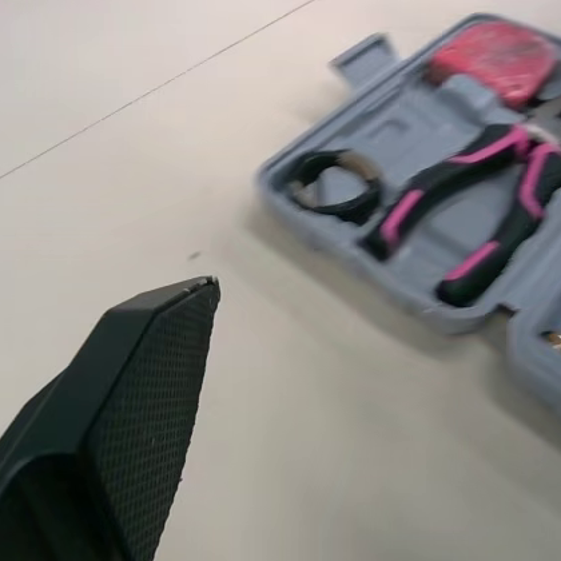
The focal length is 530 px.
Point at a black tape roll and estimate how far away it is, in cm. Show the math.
Pixel: (354, 211)
Endpoints: (291, 170), (381, 195)
Size in the image = √((381 - 291)² + (195 - 170)²) = 93 px
Physical size ≈ 4.4 cm
Distance from the camera = focal length × physical size / size in the image = 530 × 4.4 / 93 = 25.1 cm
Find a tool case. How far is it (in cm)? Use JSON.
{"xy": [400, 120], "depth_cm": 28.1}
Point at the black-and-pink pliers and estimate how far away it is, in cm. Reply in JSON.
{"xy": [536, 142], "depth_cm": 25.7}
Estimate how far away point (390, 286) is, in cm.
21.3
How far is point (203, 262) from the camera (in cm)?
23.7
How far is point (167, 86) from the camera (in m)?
0.33
